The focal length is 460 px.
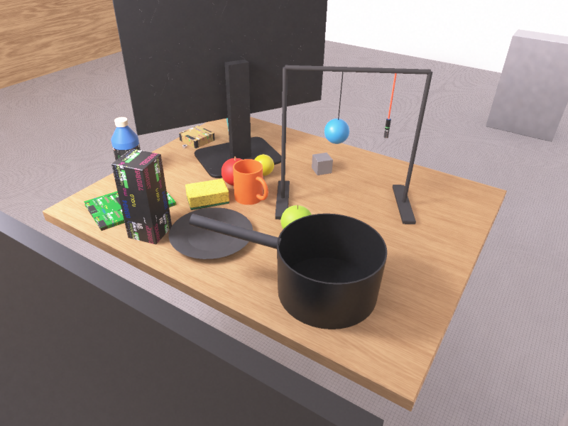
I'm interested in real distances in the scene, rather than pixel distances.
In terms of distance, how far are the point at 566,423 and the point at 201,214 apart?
143.1 cm

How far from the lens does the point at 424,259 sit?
3.254 feet

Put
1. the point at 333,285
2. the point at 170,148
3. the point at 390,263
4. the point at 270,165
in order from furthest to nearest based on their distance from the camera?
the point at 170,148 → the point at 270,165 → the point at 390,263 → the point at 333,285

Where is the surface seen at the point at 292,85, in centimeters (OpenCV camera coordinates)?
(2.5, -35.5, 129.3)

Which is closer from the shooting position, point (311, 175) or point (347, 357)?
point (347, 357)

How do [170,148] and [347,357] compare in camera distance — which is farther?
[170,148]

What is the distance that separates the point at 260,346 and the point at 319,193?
96.6 cm

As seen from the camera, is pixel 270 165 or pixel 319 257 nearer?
pixel 319 257

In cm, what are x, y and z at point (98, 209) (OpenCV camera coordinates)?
(-44.0, -0.8, 110.1)

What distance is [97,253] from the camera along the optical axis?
7.794 feet

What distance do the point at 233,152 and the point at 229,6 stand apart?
14.66 inches

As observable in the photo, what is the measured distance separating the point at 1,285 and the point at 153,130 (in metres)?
0.689

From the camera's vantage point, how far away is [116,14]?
3.253 feet

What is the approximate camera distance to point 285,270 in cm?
80.7

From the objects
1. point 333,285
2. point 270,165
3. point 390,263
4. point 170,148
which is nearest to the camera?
point 333,285

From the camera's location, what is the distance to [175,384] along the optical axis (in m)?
0.410

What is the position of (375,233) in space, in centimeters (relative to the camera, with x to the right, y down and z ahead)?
(17.4, 3.8, 88.0)

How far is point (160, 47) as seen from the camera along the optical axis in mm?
1071

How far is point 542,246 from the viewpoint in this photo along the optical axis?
2490 mm

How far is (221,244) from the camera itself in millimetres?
1014

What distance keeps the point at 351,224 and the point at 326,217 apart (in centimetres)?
5.1

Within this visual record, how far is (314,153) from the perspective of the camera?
4.495 ft

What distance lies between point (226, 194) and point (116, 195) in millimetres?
276
